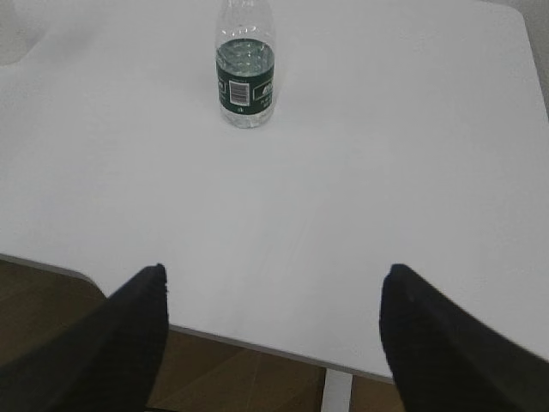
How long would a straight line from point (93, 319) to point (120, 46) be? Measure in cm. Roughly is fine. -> Approx. 51 centimetres.
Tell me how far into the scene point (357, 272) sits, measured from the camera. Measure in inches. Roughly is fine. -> Approx. 15 inches.
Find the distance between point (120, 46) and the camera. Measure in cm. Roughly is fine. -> Approx. 53 centimetres.
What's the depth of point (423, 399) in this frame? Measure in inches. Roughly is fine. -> Approx. 4 inches.
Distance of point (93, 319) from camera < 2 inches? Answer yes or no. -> No.
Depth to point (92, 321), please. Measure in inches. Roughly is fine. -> Approx. 3 inches.
